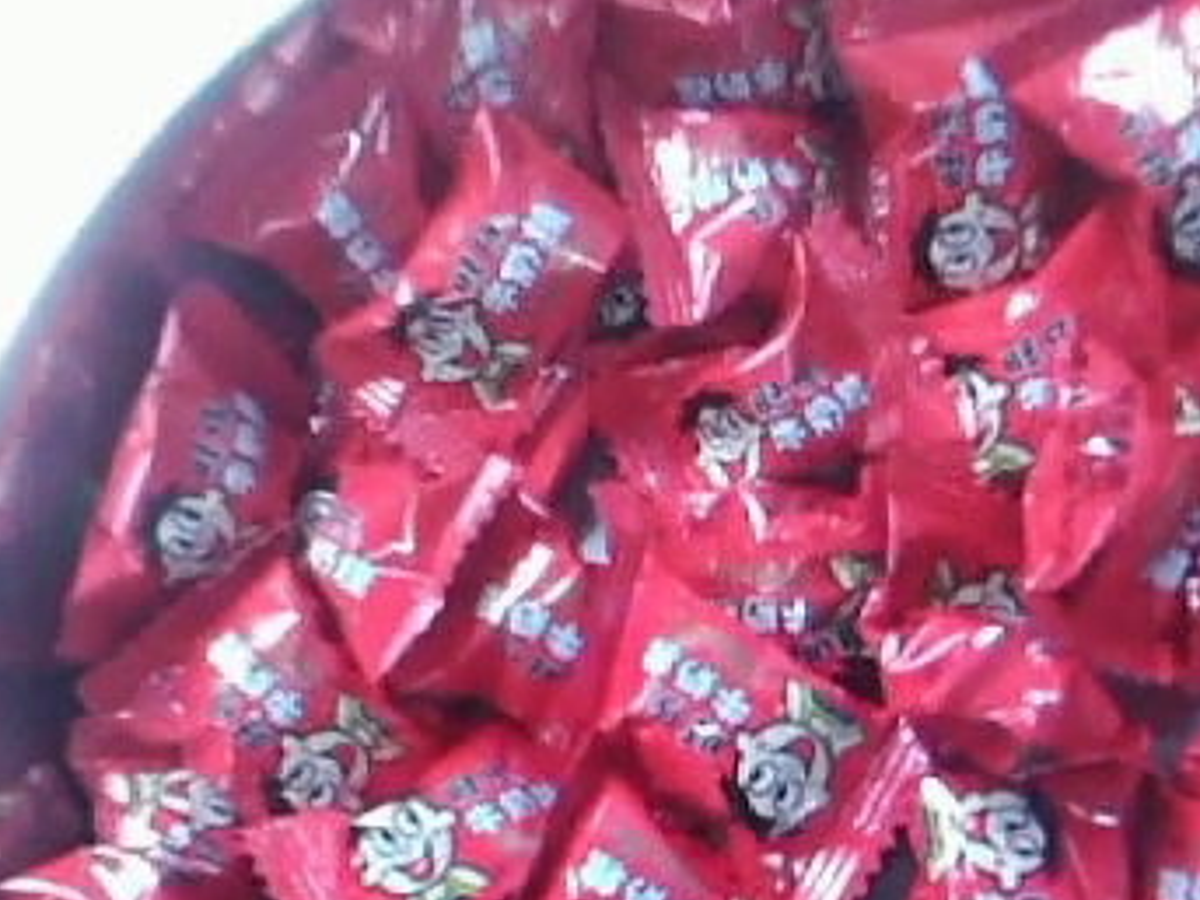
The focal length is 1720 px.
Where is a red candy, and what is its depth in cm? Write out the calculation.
Pixel: (204, 474)
Edge pixels: (112, 462), (283, 523)
Size in pixels = √((283 - 112)² + (523 - 462)²) = 182 px
Physical size ≈ 2.1 cm
Depth = focal length × physical size / size in pixels = 1720 × 2.1 / 182 = 19.8 cm
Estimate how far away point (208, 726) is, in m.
0.20
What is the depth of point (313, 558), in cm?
20.3
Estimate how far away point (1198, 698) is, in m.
0.19
